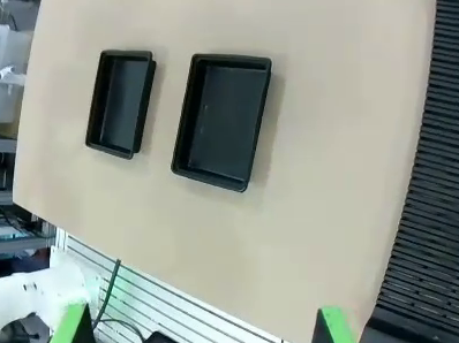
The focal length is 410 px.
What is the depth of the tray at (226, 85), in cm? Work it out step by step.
Real size ≈ 19.1 cm
Opposite edges: (208, 183), (233, 55)
Size in pixels = √((233 - 208)² + (183 - 55)²) = 130 px
Distance from the camera = focal length · real size / size in pixels = 410 · 19.1 / 130 = 60.2 cm
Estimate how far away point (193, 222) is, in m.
0.663
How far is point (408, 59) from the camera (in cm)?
44.1
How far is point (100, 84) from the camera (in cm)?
75.8
